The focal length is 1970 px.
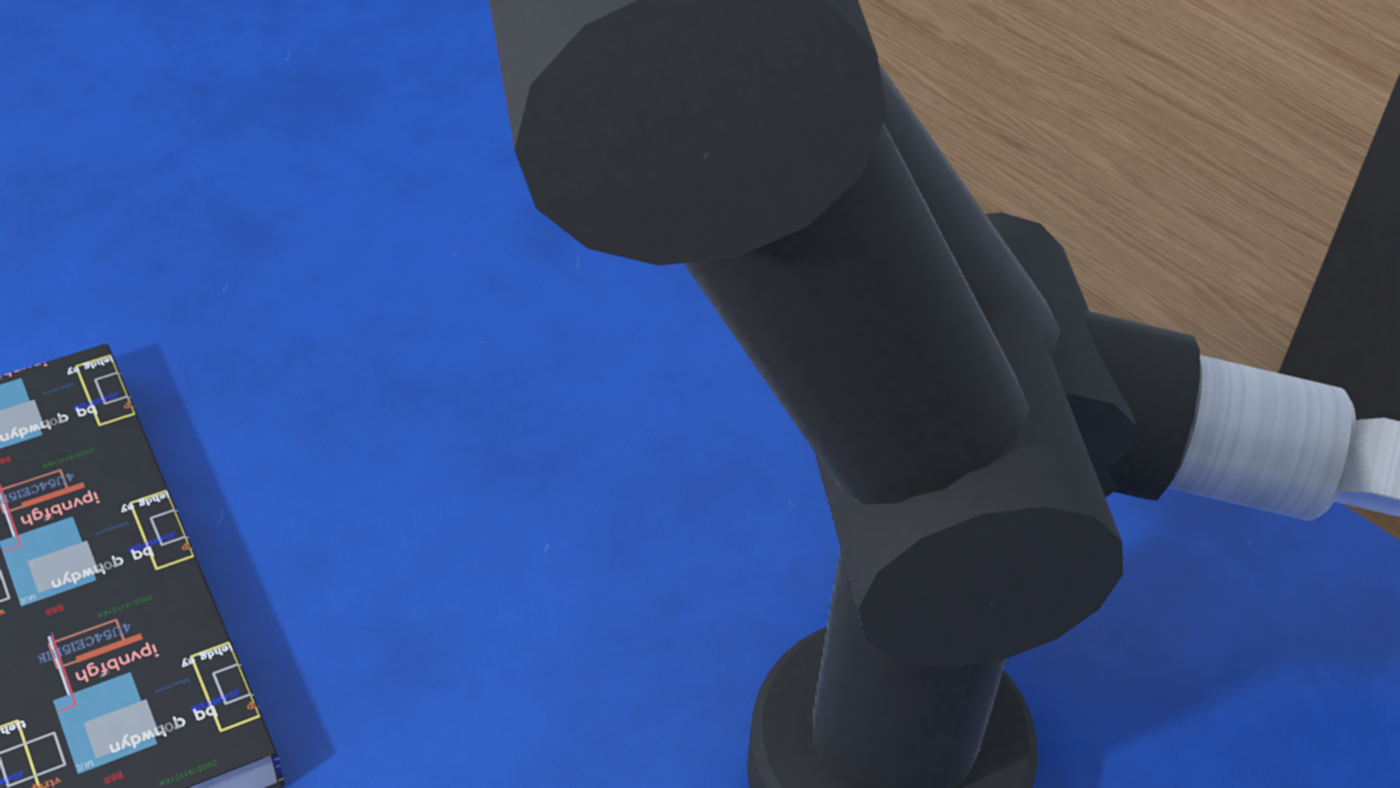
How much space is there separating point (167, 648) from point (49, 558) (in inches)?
2.74

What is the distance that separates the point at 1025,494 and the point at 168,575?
1.264 feet

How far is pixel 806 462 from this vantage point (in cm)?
89.3

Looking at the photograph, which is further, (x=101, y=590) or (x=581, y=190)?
(x=101, y=590)

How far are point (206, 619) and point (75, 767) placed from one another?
0.078 meters

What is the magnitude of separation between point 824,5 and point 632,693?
0.442m

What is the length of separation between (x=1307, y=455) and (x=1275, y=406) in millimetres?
21

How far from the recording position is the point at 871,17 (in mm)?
2553

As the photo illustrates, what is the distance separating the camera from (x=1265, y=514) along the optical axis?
0.886m

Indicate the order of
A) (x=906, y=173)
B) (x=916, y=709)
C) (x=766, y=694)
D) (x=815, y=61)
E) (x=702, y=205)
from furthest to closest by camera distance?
(x=766, y=694) → (x=916, y=709) → (x=906, y=173) → (x=702, y=205) → (x=815, y=61)

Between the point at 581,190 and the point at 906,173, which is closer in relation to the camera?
the point at 581,190

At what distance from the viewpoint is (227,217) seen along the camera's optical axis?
97.9 centimetres

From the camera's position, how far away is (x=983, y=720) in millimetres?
721

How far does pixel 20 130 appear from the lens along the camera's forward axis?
1.013 m

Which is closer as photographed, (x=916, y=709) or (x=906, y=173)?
(x=906, y=173)

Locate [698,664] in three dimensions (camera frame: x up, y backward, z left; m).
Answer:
(-0.113, -0.821, 0.001)

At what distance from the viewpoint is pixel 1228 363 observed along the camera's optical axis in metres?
0.746

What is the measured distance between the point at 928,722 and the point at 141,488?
0.353 m

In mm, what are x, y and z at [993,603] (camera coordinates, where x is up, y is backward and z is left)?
(-66, -618, -92)

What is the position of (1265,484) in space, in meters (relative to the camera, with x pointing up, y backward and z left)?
(-0.034, -0.734, -0.211)

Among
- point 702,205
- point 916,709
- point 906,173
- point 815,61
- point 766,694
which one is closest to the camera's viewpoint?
point 815,61

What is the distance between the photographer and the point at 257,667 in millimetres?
810

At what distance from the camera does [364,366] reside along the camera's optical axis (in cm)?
91.9
